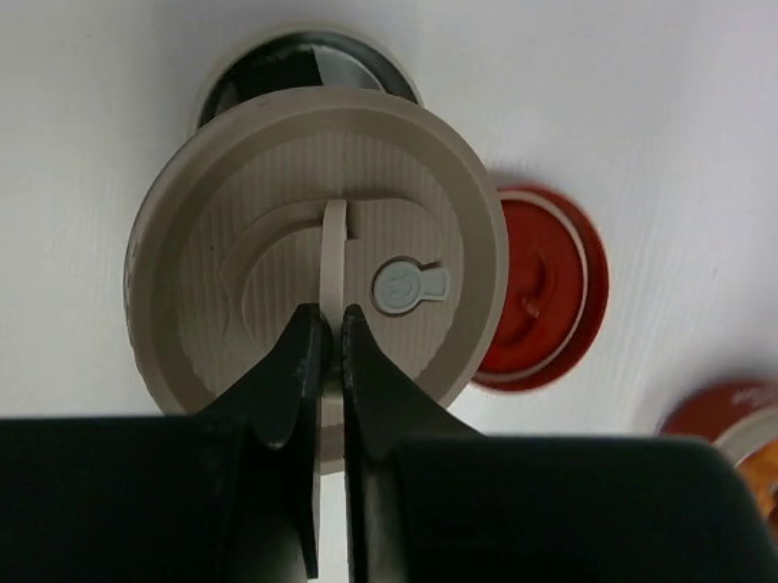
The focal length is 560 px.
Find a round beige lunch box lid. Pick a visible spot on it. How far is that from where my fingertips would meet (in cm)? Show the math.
Where the fingertips would meet: pixel (329, 313), depth: about 14.9 cm
Round beige lunch box lid: pixel (294, 150), depth: about 15.4 cm
Forward = object depth - fingertip depth = 15.4 - 14.9 = 0.5 cm
Right of the fingertips: about -0.9 cm
Down from the fingertips: about -4.4 cm
Straight-line distance = sqrt(forward^2 + right^2 + down^2) = sqrt(0.5^2 + (-0.9)^2 + (-4.4)^2) = 4.5 cm
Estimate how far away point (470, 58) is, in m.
0.30
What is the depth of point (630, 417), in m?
0.38
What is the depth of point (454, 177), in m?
0.16
